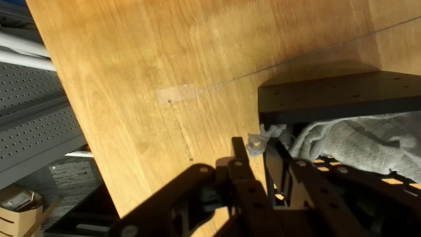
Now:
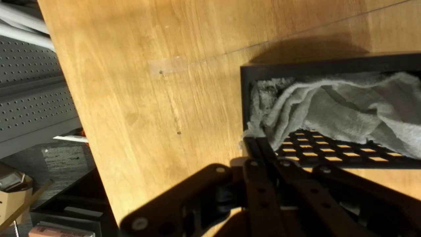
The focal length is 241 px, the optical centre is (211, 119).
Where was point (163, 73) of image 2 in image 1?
[171, 102]
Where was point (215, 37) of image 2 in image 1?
[222, 63]
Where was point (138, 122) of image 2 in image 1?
[149, 150]
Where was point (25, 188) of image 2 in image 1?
[35, 207]
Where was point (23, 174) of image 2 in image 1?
[33, 192]
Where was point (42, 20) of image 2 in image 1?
[42, 45]
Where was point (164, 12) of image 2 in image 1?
[169, 42]
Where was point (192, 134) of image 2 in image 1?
[204, 159]
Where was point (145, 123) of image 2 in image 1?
[156, 152]
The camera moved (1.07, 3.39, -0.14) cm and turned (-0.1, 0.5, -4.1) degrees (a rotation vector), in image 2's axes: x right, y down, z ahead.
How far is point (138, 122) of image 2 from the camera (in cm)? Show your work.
In image 1: (149, 150)
Lens distortion: small
Without the rotation = (149, 150) rotated by (0.1, -0.5, 4.1) degrees = (145, 145)
Disparity in y = 145 - 122 = 23 px
Pixels from centre = 145 - 119 = 26 px
Depth = (focal length * move down - pixels from centre * move ahead) / disparity = (241 * 3.39 - 26 * (-0.14)) / 23 = (816.99 - (-3.64)) / 23 = 820.63 / 23 = 35.7 cm
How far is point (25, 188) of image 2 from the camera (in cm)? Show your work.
In image 1: (35, 207)
Lens distortion: small
Without the rotation = (35, 207) rotated by (0.1, -0.5, 4.1) degrees = (26, 194)
Disparity in y = 194 - 188 = 6 px, too small to triangulate
Depth ~ 149.5 cm
